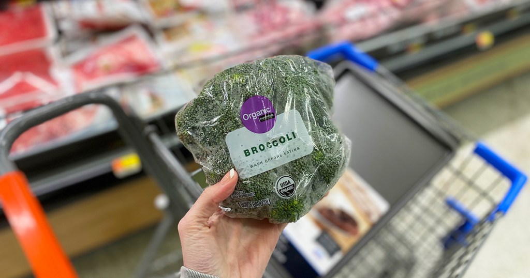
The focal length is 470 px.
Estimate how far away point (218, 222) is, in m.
0.50
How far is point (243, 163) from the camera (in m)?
0.46
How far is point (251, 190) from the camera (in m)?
0.46
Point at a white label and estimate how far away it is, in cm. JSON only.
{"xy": [269, 145], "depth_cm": 46.3}
